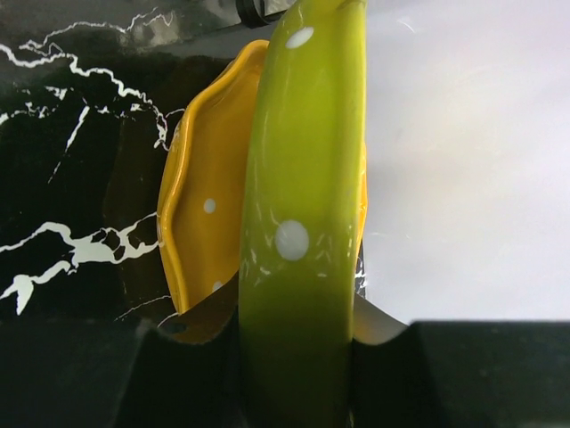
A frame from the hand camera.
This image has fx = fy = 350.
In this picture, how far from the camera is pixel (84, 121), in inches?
approx. 5.2 inches
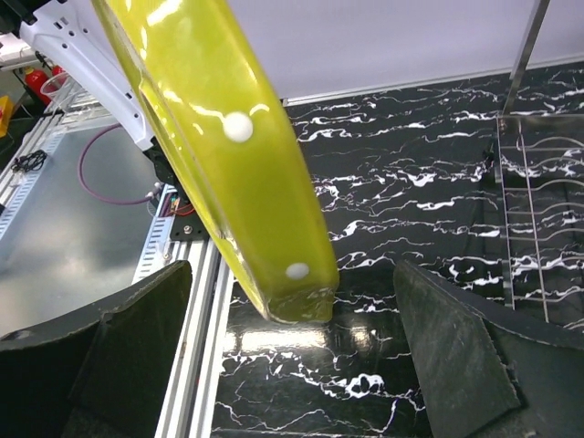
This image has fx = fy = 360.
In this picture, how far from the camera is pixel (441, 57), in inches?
approx. 28.5 inches
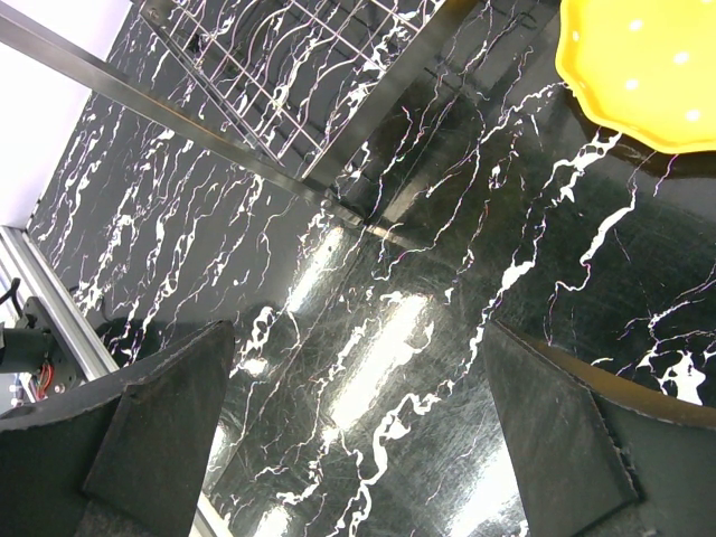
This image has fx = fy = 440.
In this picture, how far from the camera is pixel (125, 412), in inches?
approx. 3.2 inches
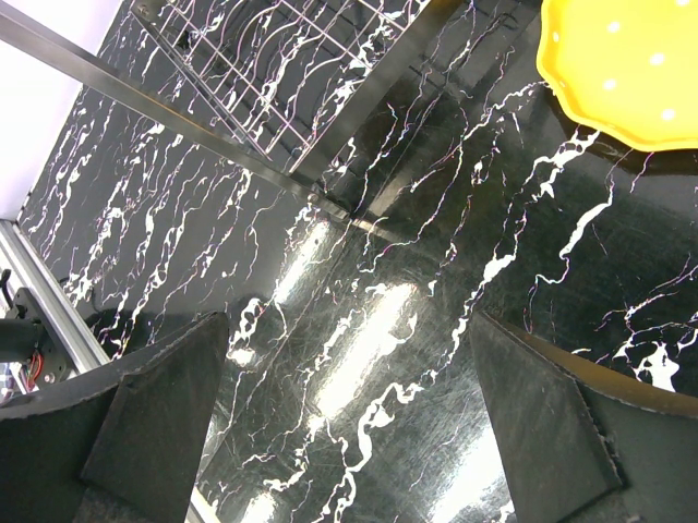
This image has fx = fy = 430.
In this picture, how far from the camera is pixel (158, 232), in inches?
approx. 21.2 inches
